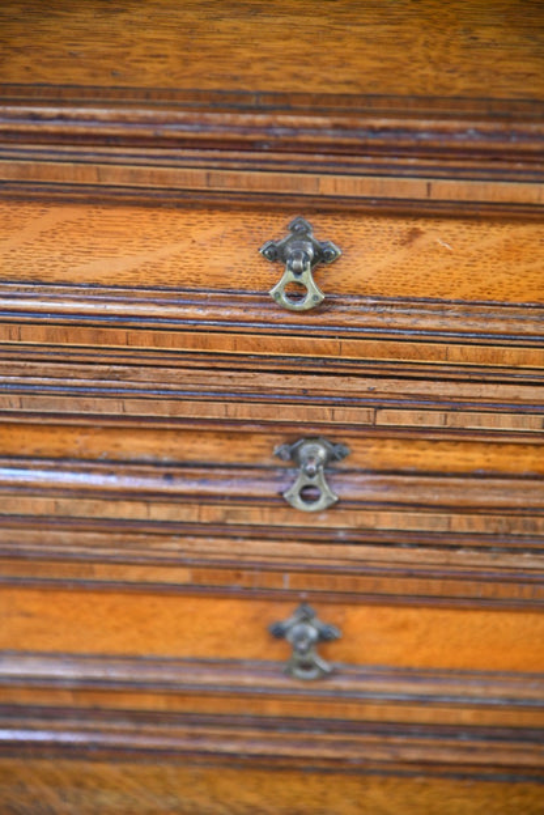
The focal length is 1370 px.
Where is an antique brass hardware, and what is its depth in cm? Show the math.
Location: (300, 264)
Opposite edges: (296, 310), (302, 219)
Span in the image = sqrt((302 - 296)^2 + (310 - 219)^2) = 91 px
Real span ≈ 4.9 cm
Distance from the camera = focal length * real span / span in the image = 1370 * 4.9 / 91 = 73.8 cm
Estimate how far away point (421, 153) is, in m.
0.705
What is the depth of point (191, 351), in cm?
76.5
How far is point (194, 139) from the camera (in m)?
0.710
